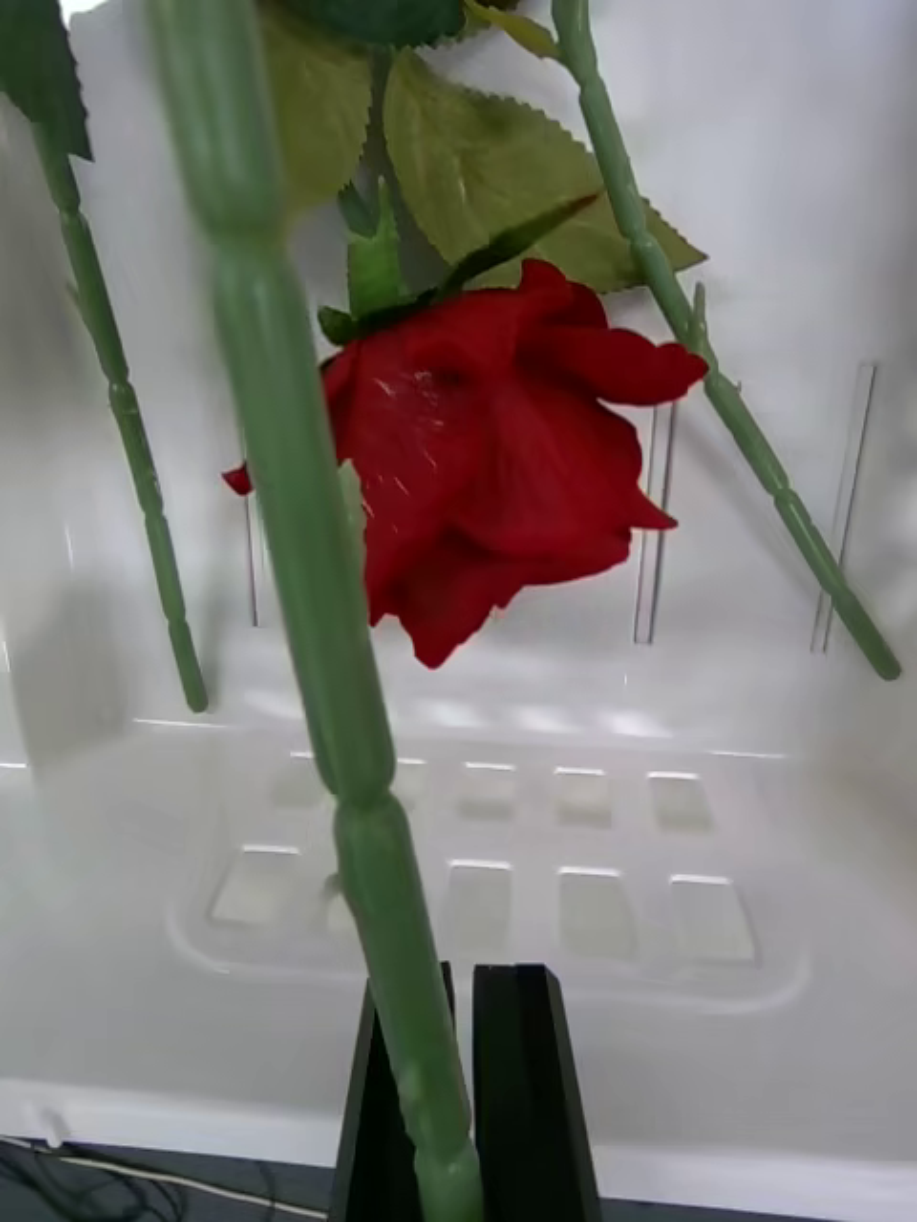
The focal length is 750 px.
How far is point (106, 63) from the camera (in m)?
0.176
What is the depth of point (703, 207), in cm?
17.2
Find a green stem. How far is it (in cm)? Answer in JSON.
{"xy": [94, 298], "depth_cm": 19.2}
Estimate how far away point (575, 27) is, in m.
0.155
